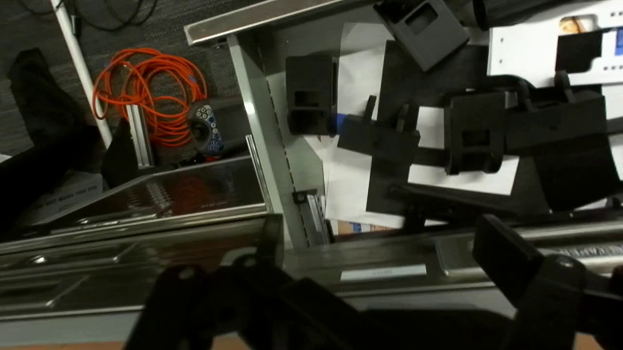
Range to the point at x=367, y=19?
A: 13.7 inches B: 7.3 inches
A
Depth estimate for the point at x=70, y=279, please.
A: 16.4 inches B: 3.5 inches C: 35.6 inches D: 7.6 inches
A
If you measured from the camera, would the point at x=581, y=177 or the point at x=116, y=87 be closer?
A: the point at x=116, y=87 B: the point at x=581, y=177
B
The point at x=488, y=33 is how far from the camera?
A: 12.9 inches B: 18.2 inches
A
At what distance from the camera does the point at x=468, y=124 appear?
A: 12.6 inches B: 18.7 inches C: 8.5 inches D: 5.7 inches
A
